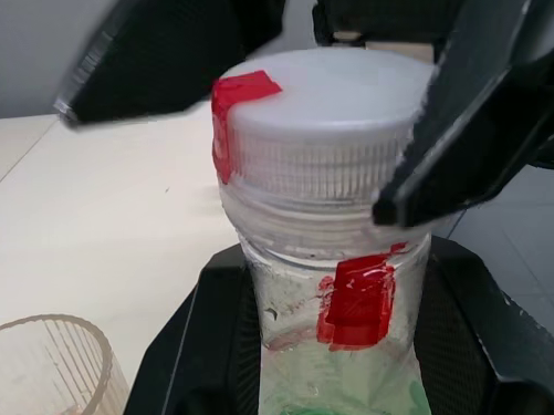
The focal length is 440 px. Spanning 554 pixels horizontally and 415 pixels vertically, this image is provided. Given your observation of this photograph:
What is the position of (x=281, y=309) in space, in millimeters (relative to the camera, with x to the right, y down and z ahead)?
(1, 17, 73)

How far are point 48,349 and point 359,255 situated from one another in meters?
0.167

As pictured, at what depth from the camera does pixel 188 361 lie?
6.1 centimetres

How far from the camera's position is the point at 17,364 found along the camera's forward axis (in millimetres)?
176

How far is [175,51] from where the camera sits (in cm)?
8.8

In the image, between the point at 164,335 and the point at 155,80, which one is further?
the point at 155,80

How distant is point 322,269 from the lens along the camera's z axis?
0.064 meters

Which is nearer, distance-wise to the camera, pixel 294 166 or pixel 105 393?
pixel 294 166

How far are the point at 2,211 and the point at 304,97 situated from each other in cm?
44.9

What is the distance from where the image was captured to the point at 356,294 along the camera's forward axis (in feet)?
0.214

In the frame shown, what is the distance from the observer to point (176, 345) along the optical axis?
0.063 metres

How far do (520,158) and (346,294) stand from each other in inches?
1.26

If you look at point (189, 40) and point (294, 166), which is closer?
point (294, 166)

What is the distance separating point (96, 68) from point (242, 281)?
0.044 m

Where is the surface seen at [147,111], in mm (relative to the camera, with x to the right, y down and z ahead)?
(-25, -19, 86)

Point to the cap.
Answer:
(322, 120)

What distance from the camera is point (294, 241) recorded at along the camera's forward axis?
0.205 feet

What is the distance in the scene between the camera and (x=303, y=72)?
70mm
